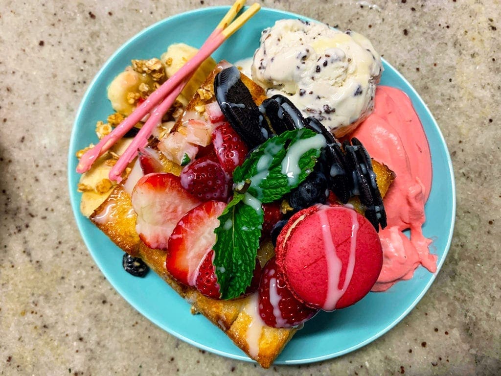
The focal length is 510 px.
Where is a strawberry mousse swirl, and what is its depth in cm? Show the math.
Pixel: (407, 187)
Edge pixels: (393, 87), (408, 278)
Apparent span = √((408 − 393)² + (278 − 87)²) = 192 px
True span ≈ 11.1 cm
Depth = focal length × true span / apparent span = 510 × 11.1 / 192 = 29.5 cm
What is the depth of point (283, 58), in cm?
28.1
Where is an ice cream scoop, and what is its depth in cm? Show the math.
Pixel: (319, 71)
Edge pixels: (261, 39), (373, 100)
Apparent span = √((373 − 261)² + (100 − 39)²) = 128 px
True span ≈ 7.0 cm
Depth = focal length × true span / apparent span = 510 × 7.0 / 128 = 27.9 cm
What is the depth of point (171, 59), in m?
0.306
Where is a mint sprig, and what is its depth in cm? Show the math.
Pixel: (246, 205)
Edge pixels: (222, 298), (301, 128)
Apparent span = √((301 − 222)² + (298 − 128)²) = 187 px
True span ≈ 8.9 cm
Depth = focal length × true span / apparent span = 510 × 8.9 / 187 = 24.3 cm
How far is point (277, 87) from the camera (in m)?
0.293
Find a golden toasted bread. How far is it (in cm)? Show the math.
Pixel: (210, 308)
Edge pixels: (174, 125), (267, 366)
Apparent span = √((267 − 174)² + (366 − 125)²) = 258 px
True span ≈ 13.7 cm
Depth = focal length × true span / apparent span = 510 × 13.7 / 258 = 27.1 cm
